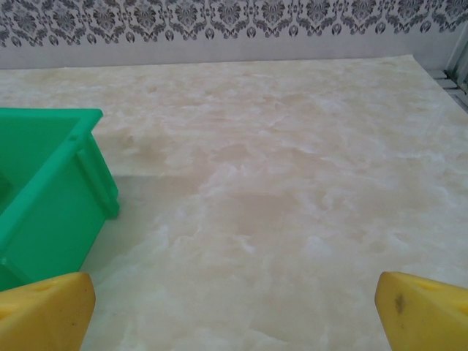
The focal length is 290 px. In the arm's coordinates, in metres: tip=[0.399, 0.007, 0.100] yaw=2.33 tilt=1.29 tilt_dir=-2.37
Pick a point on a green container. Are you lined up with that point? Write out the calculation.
Green container: pixel (44, 189)
Going straight down, the gripper lands: below the picture
Error right in the picture: about -0.101 m
Error up in the picture: about 0.062 m
Picture right, in the arm's axes = (cos(yaw), sin(yaw)) = (cos(2.33), sin(2.33)) = (-0.688, 0.725)
Picture up, in the arm's axes = (-sin(yaw), cos(yaw)) = (-0.725, -0.688)
Move = error right * picture right + error up * picture up = -0.101 * (-0.688, 0.725) + 0.062 * (-0.725, -0.688) = (0.025, -0.116) m
New position = tip + move = (0.399, 0.007) + (0.025, -0.116) = (0.424, -0.109) m
Distance to move = sqrt(0.025^2 + (-0.116)^2) = 0.119 m
Lined up (within 0.02 m)? 0.119 >= 0.02, so no
